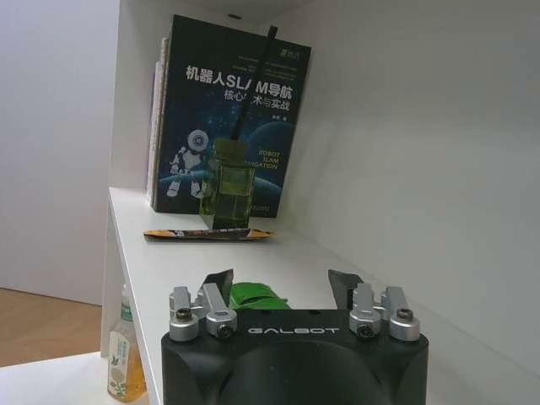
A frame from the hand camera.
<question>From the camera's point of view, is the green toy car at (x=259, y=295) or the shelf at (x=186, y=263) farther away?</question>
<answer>The shelf</answer>
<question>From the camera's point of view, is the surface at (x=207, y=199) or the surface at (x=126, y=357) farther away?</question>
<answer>The surface at (x=126, y=357)</answer>
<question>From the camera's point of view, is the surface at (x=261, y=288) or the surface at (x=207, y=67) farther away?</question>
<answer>The surface at (x=207, y=67)</answer>
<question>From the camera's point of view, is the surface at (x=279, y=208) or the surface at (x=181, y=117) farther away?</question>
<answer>The surface at (x=279, y=208)</answer>
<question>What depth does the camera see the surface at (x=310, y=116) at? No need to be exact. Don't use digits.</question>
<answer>Forty-six centimetres</answer>
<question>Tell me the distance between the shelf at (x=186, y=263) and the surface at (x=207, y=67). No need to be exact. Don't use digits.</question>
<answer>Twenty-seven centimetres</answer>
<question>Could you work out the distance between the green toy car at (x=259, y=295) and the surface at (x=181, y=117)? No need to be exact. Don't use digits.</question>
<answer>Thirty centimetres</answer>
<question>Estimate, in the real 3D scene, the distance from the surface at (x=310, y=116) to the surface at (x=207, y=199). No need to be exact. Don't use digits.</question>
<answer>Eighteen centimetres</answer>
